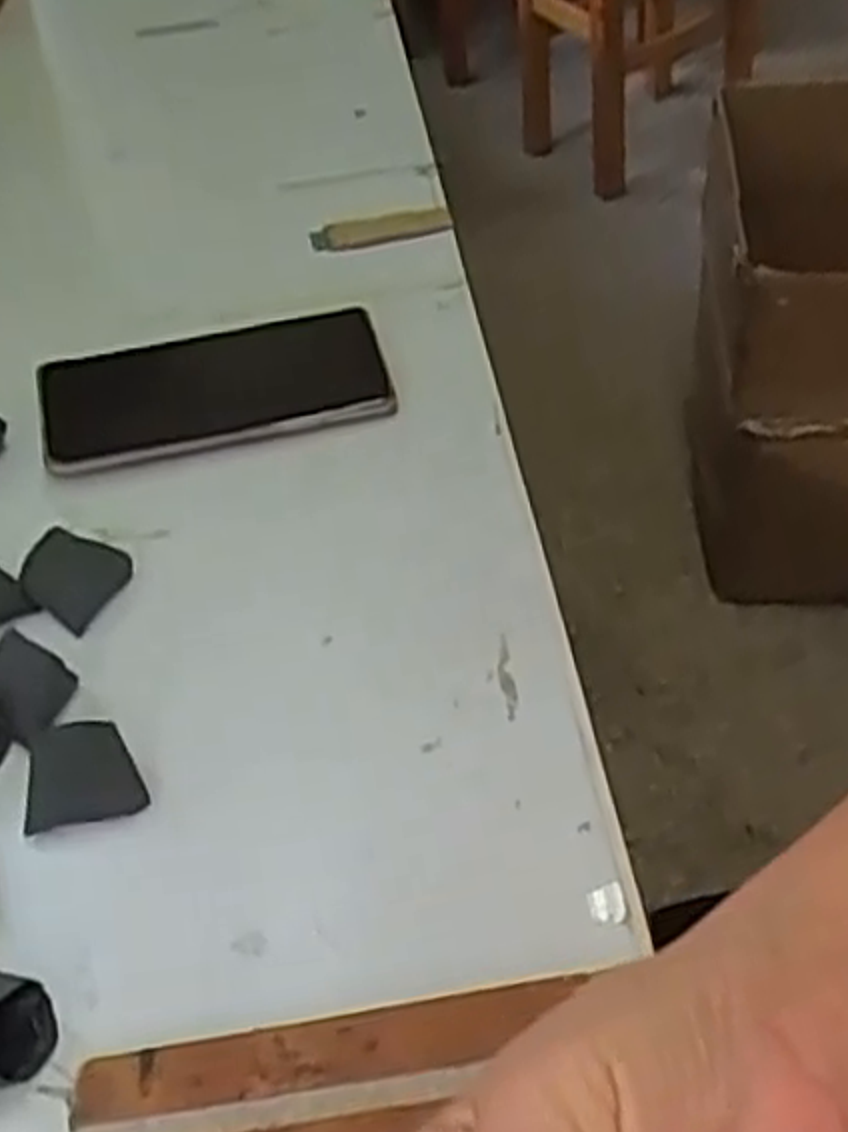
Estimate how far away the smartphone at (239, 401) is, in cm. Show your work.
Edges: (40, 424), (383, 360)
Physical size across the line of sight ≈ 16.4 cm
Apparent size = √((383 − 40)² + (424 − 360)²) = 349 px
Focal length ≈ 1290 px
Depth = focal length × physical size ÷ apparent size = 1290 × 16.4 ÷ 349 = 60.6 cm
